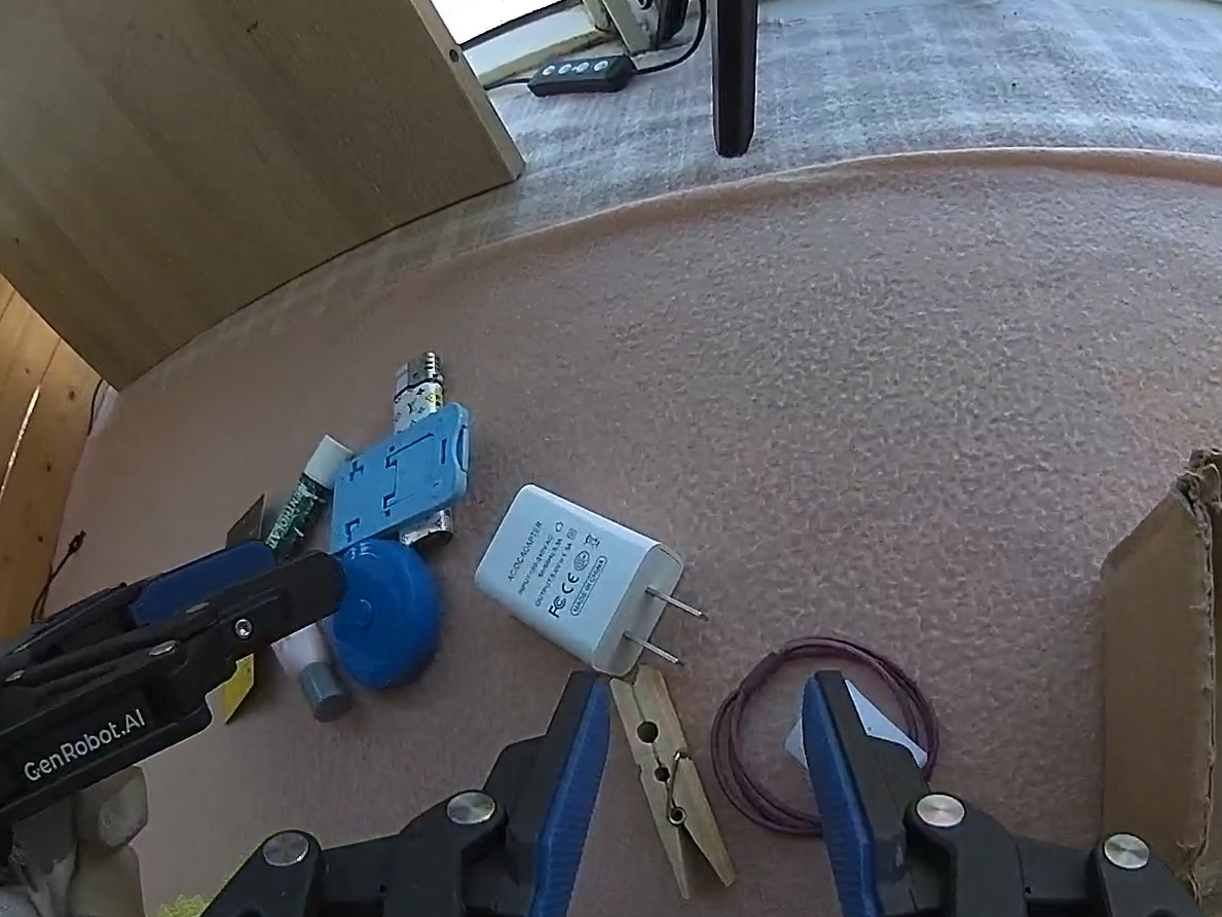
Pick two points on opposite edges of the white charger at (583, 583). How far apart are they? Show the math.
Real size ≈ 5.1 cm
Edge pixels: (493, 538), (657, 621)
Size in pixels = sqrt((657 - 493)^2 + (621 - 538)^2) = 184 px
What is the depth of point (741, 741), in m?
0.154
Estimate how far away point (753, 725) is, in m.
0.155
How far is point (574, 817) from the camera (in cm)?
8.5
